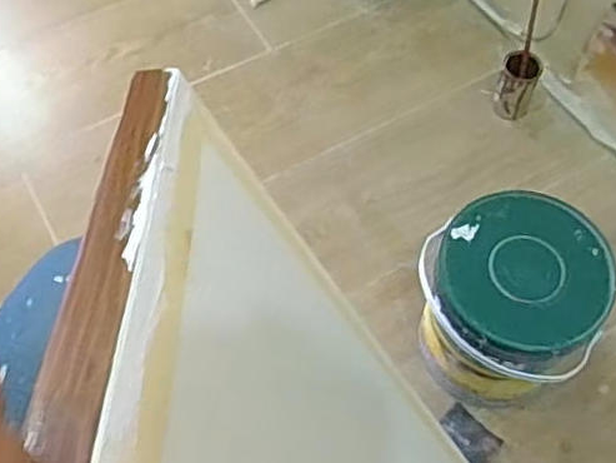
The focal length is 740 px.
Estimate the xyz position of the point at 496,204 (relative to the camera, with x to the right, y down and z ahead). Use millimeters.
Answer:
(191, -27, 742)

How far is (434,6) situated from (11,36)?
649 millimetres

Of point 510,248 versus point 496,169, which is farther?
point 496,169

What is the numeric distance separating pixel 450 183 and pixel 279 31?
14.27 inches

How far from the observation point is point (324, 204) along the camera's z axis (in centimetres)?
98.2

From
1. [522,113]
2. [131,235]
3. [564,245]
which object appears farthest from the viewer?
[522,113]

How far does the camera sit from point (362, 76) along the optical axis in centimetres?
109.1

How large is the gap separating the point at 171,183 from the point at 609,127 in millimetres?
832

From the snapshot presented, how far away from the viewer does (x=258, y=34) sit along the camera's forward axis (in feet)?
3.71

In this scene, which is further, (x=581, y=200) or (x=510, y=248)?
(x=581, y=200)

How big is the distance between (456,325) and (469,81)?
1.617 ft

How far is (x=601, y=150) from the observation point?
100.4 centimetres

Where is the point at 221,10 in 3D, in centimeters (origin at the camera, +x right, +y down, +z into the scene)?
(-13.4, -34.3, 115.9)

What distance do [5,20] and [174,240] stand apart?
1.02 meters

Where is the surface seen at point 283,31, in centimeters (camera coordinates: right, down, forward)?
(-3.8, -30.3, 112.9)

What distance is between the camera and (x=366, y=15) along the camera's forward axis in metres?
1.14

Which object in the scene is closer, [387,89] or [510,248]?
[510,248]

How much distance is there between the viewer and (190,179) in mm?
328

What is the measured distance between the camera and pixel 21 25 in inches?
45.45

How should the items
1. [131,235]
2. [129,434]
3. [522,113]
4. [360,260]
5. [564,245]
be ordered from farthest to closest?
[522,113] > [360,260] > [564,245] > [131,235] > [129,434]

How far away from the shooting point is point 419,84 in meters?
1.08

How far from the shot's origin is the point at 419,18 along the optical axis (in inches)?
44.70

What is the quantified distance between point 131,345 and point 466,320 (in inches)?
20.22
